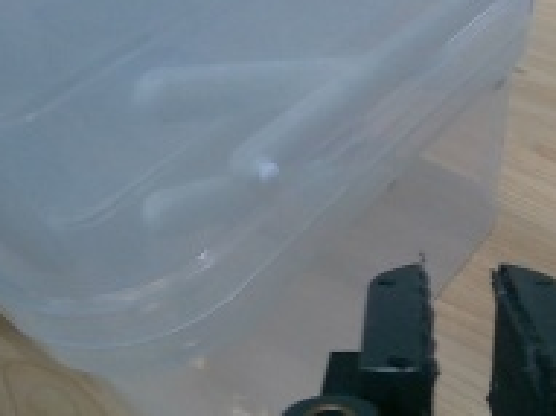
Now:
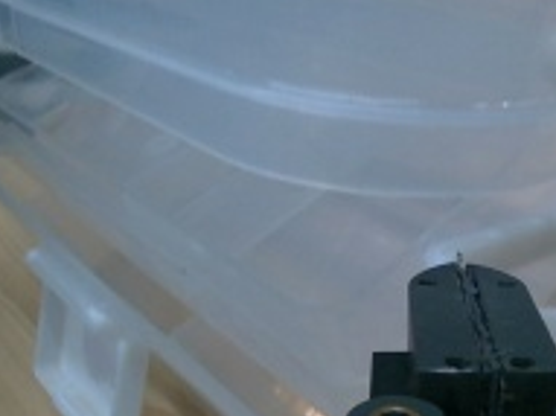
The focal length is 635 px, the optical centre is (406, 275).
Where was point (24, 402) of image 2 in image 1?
out of view
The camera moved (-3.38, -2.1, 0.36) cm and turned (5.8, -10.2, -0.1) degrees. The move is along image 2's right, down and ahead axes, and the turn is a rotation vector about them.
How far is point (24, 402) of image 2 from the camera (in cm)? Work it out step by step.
Same point in image 1: out of view, so can't triangulate
Estimated depth ≈ 31.9 cm
